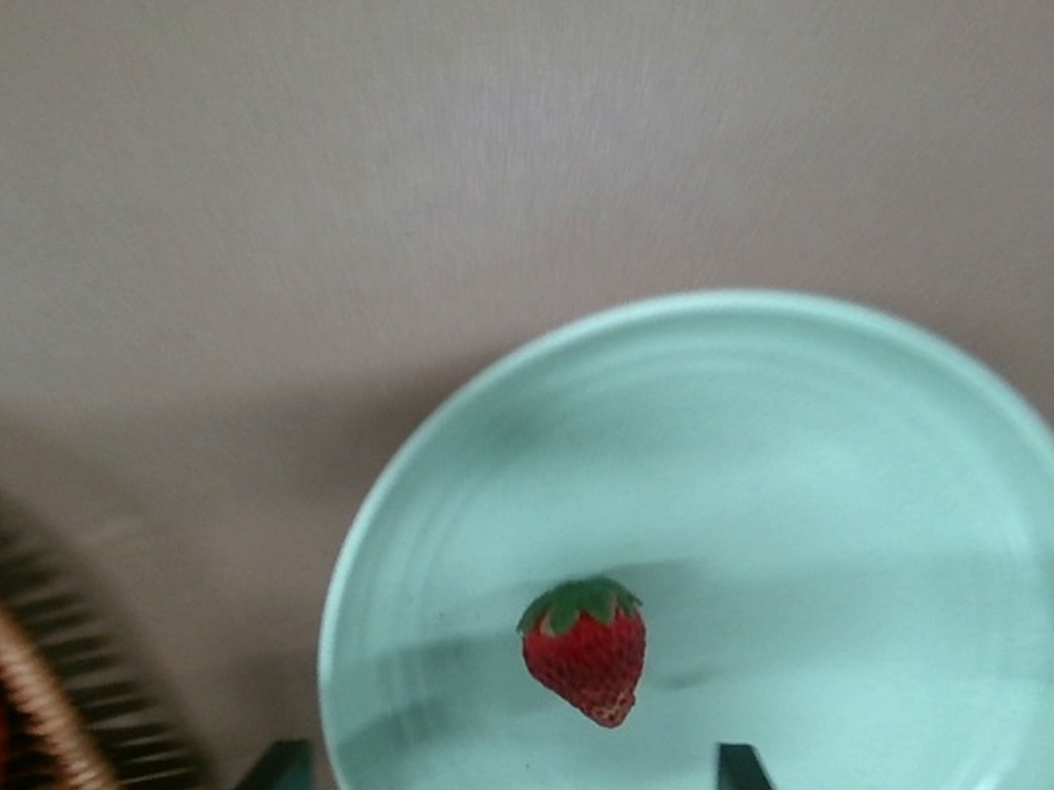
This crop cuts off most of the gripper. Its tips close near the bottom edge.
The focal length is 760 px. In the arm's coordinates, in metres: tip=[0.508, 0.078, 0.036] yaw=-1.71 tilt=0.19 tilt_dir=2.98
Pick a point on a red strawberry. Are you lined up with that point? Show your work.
Red strawberry: pixel (580, 632)
Where the gripper would land: (524, 664)
Error right in the image ≈ 0.015 m
Error up in the image ≈ 0.018 m
Image right, in the arm's axes = (cos(yaw), sin(yaw)) = (cos(-1.71), sin(-1.71)) = (-0.139, -0.990)
Image up, in the arm's axes = (-sin(yaw), cos(yaw)) = (0.990, -0.139)
Move = error right × image right + error up × image up = 0.015 × (-0.139, -0.990) + 0.018 × (0.990, -0.139) = (0.016, -0.017) m
Goal = tip + move = (0.508, 0.078) + (0.016, -0.017) = (0.524, 0.061) m
Length of the move = √(0.016² + (-0.017)²) = 0.023 m
Lined up (within 0.02 m)? 0.023 ≥ 0.02, so no
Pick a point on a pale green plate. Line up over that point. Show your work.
Pale green plate: pixel (859, 543)
Where the gripper would land: (524, 664)
Error right in the image ≈ 0.088 m
Error up in the image ≈ 0.032 m
Image right, in the arm's axes = (cos(yaw), sin(yaw)) = (cos(-1.71), sin(-1.71)) = (-0.139, -0.990)
Image up, in the arm's axes = (-sin(yaw), cos(yaw)) = (0.990, -0.139)
Move = error right × image right + error up × image up = 0.088 × (-0.139, -0.990) + 0.032 × (0.990, -0.139) = (0.019, -0.092) m
Goal = tip + move = (0.508, 0.078) + (0.019, -0.092) = (0.527, -0.014) m
Length of the move = √(0.019² + (-0.092)²) = 0.094 m
Lined up before moving (within 0.02 m)? 0.094 ≥ 0.02, so no
